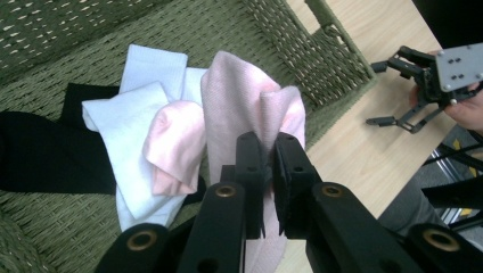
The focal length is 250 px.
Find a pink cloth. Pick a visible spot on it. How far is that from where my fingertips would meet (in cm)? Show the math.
Where the fingertips would meet: pixel (262, 153), depth ≈ 11.4 cm
Pink cloth: pixel (174, 142), depth ≈ 24.7 cm
Ahead = object depth - fingertip depth = 24.7 - 11.4 = 13.3 cm
Right of the fingertips ≈ -7.6 cm
Down from the fingertips ≈ -0.1 cm
Distance = √(ahead² + right² + down²) = √(13.3² + (-7.6)² + (-0.1)²) = 15.3 cm
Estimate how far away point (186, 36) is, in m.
0.331
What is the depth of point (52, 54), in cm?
27.9
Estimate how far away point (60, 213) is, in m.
0.261
